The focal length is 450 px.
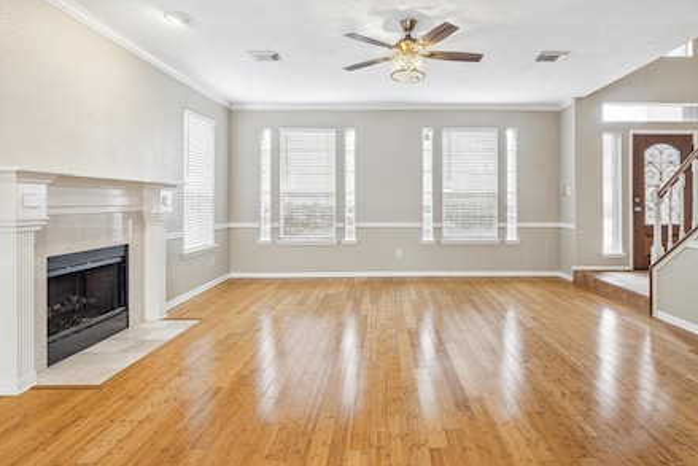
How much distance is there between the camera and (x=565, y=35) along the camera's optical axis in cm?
401

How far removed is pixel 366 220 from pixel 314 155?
138 cm

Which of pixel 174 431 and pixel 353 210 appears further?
pixel 353 210

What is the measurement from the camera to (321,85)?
6022mm

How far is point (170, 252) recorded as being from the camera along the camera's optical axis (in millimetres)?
5598

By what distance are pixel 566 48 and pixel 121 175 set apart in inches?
184

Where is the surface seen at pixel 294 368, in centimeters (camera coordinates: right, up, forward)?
(-39, -102, 352)

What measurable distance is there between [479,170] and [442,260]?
63.2 inches

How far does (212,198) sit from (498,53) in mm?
4458

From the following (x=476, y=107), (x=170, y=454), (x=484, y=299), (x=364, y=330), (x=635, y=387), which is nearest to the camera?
(x=170, y=454)

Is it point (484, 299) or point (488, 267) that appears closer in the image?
point (484, 299)

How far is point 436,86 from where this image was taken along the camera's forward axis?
5977mm

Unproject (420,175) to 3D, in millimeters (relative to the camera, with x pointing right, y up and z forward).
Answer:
(1211, 957, 7317)

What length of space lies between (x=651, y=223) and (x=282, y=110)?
19.7 feet

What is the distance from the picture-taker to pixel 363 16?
3.69 metres

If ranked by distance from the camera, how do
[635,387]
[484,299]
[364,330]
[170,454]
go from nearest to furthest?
[170,454] < [635,387] < [364,330] < [484,299]

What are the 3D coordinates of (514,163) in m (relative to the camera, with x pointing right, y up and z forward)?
(2.77, 1.17, 7.18)

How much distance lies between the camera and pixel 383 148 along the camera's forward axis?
732cm

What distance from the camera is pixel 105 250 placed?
438 cm

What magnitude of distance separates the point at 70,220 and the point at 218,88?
10.4ft

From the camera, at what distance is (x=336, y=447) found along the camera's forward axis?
2.36m

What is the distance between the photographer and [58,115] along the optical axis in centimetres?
372
